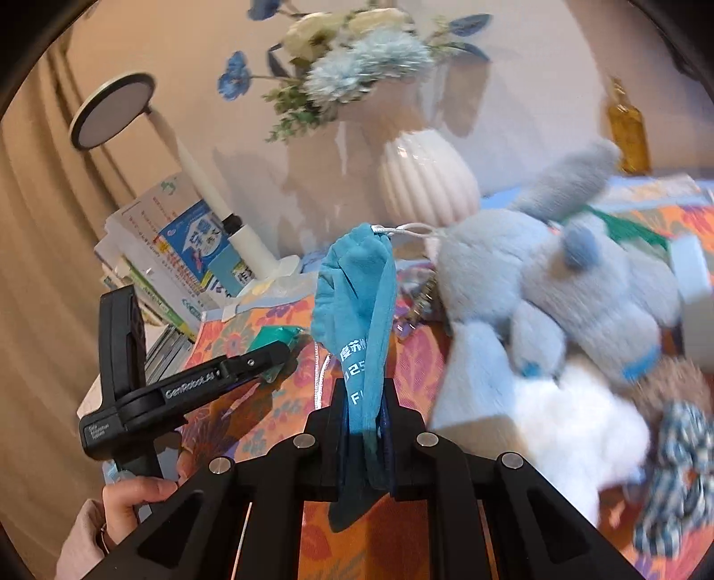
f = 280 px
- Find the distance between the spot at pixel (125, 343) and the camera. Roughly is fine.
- 14 cm
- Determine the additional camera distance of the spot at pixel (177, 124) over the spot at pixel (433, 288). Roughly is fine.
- 14 cm
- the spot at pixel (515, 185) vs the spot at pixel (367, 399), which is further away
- The spot at pixel (515, 185)
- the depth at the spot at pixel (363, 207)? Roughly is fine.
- 41 cm
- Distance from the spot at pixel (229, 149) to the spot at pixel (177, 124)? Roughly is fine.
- 13 cm
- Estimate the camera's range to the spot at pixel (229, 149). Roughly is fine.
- 39 cm
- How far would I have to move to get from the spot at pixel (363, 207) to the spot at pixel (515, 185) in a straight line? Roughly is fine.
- 23 cm
